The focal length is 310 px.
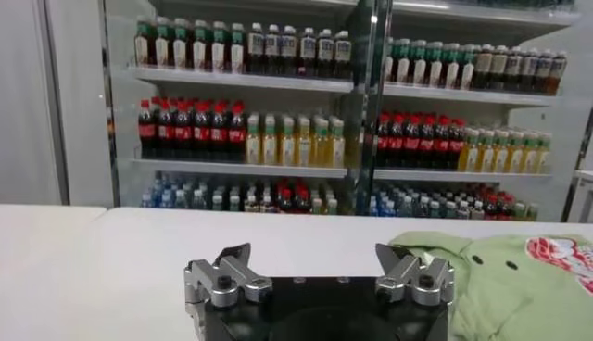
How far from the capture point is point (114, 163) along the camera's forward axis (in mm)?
1139

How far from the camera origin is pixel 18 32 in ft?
5.25

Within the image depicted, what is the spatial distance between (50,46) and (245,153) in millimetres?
1276

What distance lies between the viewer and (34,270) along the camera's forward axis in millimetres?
379

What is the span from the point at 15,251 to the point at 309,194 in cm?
111.2

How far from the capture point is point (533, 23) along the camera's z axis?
135.7 cm

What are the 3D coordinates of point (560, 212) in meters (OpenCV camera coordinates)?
(1.218, 0.171, 1.399)

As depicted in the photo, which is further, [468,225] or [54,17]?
[54,17]

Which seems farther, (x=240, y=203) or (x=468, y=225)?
(x=240, y=203)

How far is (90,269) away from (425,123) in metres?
1.33

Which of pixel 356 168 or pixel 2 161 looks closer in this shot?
pixel 356 168

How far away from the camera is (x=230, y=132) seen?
4.135 feet

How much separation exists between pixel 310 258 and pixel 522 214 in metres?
1.44

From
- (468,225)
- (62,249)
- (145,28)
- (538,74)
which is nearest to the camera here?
(62,249)

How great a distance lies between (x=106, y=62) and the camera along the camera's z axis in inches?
41.59

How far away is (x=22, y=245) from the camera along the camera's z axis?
1.414ft

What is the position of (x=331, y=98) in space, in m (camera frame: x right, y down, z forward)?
(0.174, -0.386, 1.537)

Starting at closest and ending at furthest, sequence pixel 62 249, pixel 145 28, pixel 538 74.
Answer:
pixel 62 249 < pixel 145 28 < pixel 538 74

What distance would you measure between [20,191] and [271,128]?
1.67 metres

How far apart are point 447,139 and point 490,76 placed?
33.9 cm

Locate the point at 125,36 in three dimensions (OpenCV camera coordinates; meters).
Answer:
(-0.672, -0.545, 1.189)

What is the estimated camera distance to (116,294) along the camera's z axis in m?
0.34

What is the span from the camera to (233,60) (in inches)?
47.80
